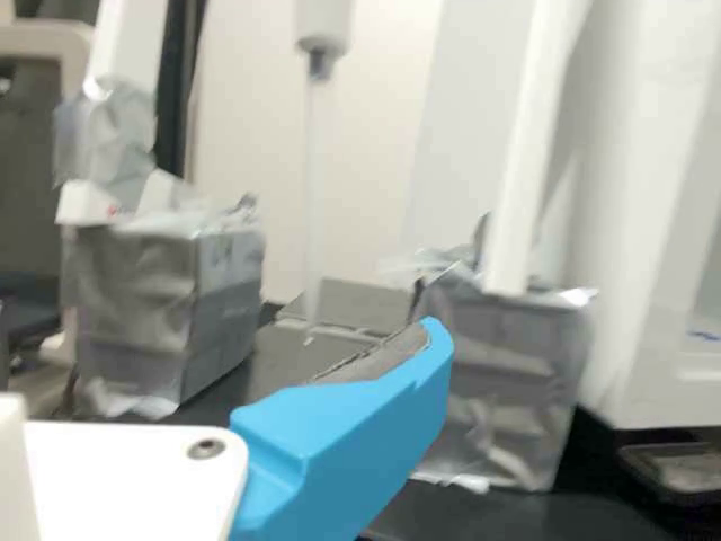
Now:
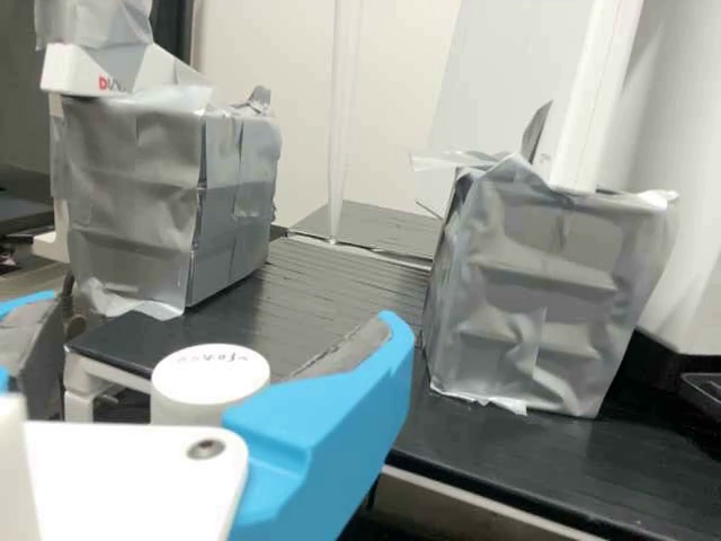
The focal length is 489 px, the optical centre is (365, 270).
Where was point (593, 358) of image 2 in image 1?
[541, 437]
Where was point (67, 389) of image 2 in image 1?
hidden
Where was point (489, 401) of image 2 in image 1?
[451, 482]
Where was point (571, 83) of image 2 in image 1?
[498, 207]
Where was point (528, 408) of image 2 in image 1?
[491, 485]
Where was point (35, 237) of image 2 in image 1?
[44, 340]
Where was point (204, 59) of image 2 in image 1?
[198, 149]
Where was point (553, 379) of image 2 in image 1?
[509, 457]
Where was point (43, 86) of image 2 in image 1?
[59, 218]
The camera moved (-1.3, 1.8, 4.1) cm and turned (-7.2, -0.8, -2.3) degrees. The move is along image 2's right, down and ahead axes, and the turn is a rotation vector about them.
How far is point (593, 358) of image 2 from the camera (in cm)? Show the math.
Match in image 1: (541, 437)
Lens distortion: small
With the camera's turn undone = (541, 437) rotated by (7.2, 0.8, 2.3) degrees = (537, 378)
Shift in x = 537 - 593 = -56 px
Pixels from centre = 537 - 365 = 172 px
Depth = (focal length × move right - pixels from centre × move ahead) / shift = (489 × (-1.3) - 172 × 4.1) / (-56) = (-635.7 - 705.2) / (-56) = -1340.9 / (-56) = 23.9 cm
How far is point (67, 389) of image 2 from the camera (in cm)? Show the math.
Match in image 1: hidden, so can't triangulate
Depth by eye ≈ 24.2 cm
